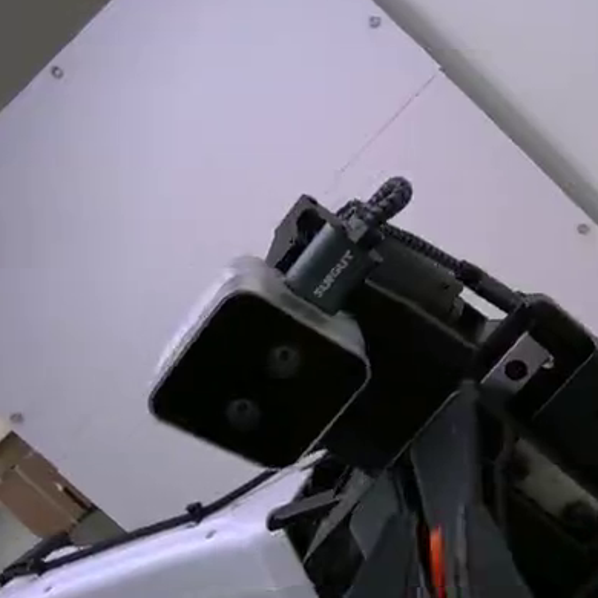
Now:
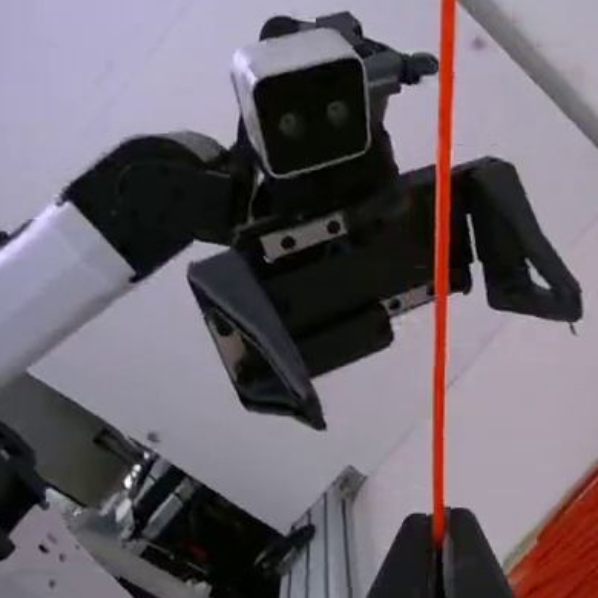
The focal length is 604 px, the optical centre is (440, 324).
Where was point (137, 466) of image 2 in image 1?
out of view
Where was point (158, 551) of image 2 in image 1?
out of view
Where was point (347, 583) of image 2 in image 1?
out of view
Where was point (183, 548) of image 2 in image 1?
out of view
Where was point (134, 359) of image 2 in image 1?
hidden
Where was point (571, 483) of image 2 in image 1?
out of view
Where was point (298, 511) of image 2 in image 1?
out of view
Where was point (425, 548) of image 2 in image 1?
on the gripper
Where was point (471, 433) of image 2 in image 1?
out of view
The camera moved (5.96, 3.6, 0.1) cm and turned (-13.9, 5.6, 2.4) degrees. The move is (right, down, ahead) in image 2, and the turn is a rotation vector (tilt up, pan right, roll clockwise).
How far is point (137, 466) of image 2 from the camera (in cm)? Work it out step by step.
In image 1: out of view, so can't triangulate
Depth: about 198.9 cm
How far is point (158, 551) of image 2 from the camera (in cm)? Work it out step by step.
In image 1: out of view, so can't triangulate
Depth: about 179.8 cm
